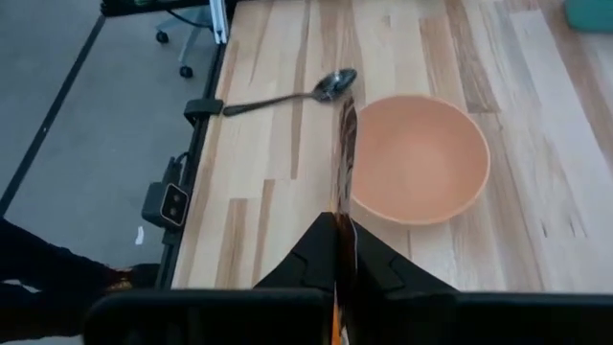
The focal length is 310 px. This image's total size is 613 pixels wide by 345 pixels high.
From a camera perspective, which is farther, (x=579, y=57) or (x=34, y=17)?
(x=34, y=17)

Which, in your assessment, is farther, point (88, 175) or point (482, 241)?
point (88, 175)

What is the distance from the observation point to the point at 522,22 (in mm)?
456

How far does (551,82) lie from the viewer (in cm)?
40.4

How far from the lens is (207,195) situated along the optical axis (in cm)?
41.2

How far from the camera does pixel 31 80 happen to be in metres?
1.949

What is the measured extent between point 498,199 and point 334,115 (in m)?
0.227

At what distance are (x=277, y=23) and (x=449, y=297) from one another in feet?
1.916

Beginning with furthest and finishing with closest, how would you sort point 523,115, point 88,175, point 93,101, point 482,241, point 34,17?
1. point 34,17
2. point 93,101
3. point 88,175
4. point 523,115
5. point 482,241

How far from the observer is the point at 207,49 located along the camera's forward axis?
1.825 metres

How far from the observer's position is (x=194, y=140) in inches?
18.05

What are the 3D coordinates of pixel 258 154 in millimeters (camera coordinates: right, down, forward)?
(-68, -26, 429)

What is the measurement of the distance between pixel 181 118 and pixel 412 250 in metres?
1.537

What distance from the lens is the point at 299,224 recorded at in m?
0.374

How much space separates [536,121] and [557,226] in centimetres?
13.5

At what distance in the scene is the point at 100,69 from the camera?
190.0 centimetres

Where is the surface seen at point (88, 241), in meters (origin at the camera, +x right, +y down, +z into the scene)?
(-0.974, 0.303, 1.371)
